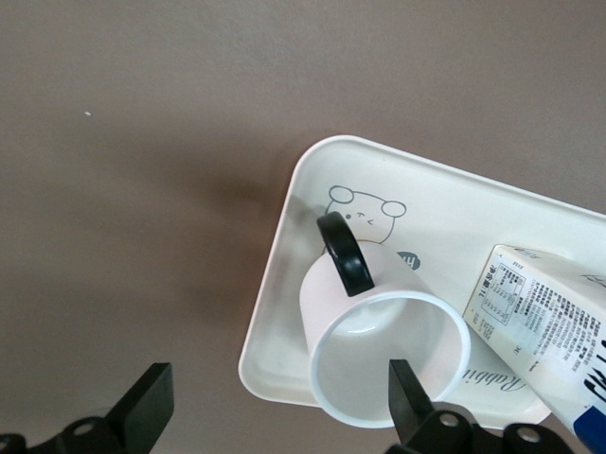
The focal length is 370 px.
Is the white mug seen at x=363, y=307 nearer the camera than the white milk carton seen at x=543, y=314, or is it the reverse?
The closer one is the white mug.
